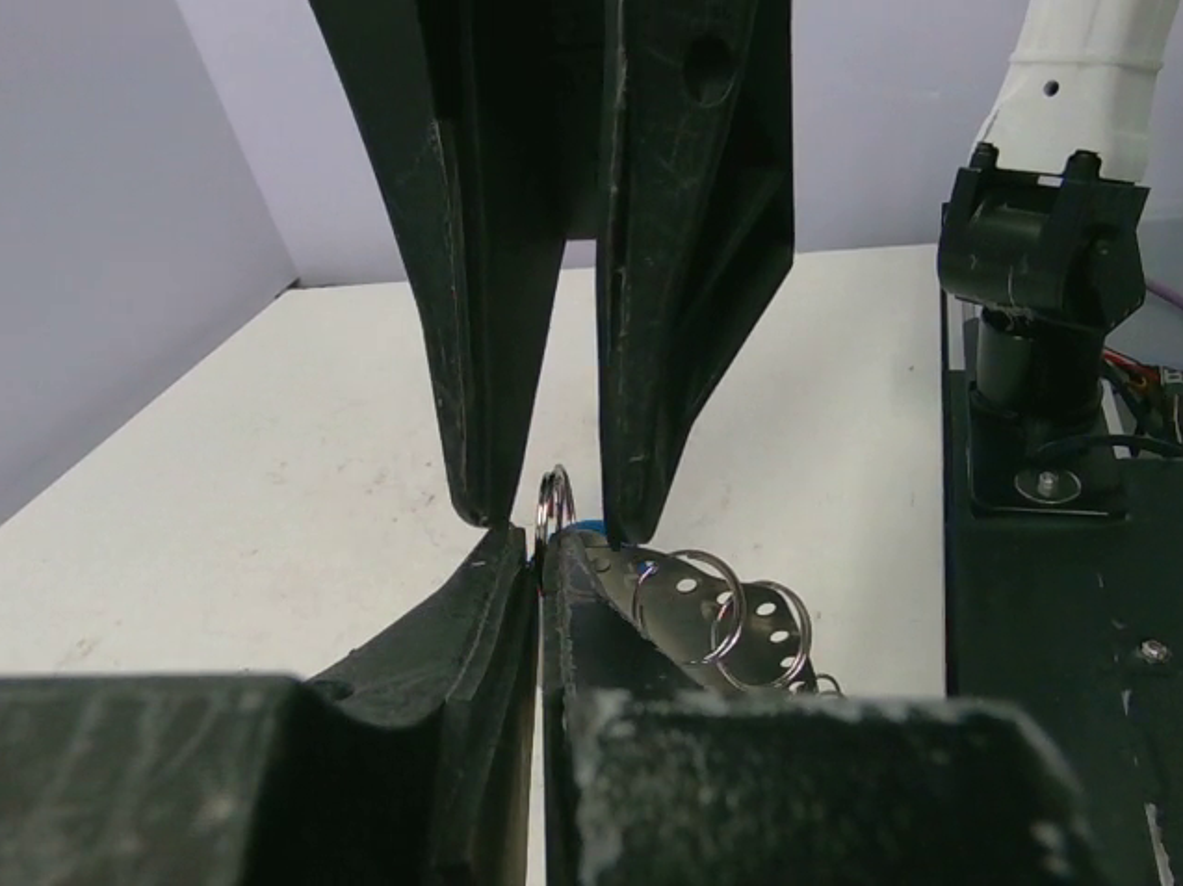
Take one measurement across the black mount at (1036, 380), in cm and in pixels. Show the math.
Real span: about 16.6 cm
Edges: (1031, 510), (1044, 175)
Span in pixels = sqrt((1044 - 1031)^2 + (510 - 175)^2) = 335 px
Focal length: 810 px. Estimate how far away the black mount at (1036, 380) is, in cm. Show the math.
Depth = focal length * real span / span in pixels = 810 * 16.6 / 335 = 40.1 cm
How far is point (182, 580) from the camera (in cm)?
53.8
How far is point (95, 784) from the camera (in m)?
0.031
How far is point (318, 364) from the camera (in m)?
0.762
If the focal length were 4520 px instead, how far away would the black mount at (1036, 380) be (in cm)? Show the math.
Depth = focal length * real span / span in pixels = 4520 * 16.6 / 335 = 224.0 cm
